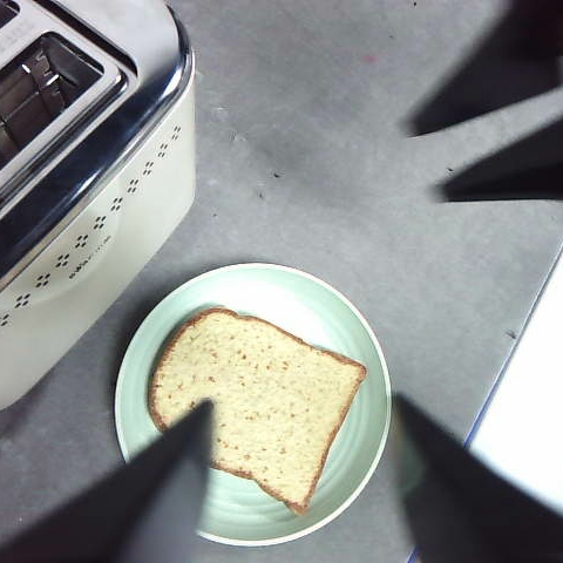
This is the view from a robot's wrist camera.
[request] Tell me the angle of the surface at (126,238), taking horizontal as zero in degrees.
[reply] Approximately 88°.
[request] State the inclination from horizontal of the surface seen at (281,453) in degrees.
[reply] Approximately 3°.
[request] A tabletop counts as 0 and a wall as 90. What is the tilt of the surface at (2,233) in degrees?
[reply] Approximately 3°.
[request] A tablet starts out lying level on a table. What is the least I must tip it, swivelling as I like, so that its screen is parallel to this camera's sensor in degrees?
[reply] Approximately 19°.
